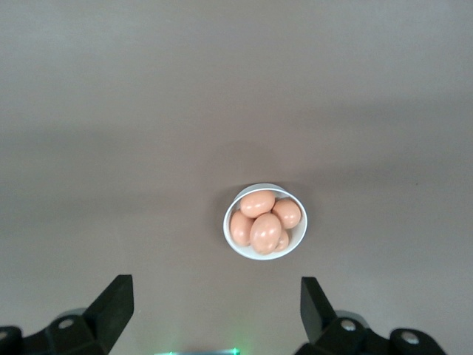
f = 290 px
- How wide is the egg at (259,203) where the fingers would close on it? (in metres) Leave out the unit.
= 0.033
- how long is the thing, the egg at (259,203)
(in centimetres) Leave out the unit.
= 5.2
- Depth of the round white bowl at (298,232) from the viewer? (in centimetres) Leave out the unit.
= 41.7
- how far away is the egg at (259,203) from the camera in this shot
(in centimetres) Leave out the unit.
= 39.0
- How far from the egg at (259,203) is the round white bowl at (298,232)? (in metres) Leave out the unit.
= 0.079
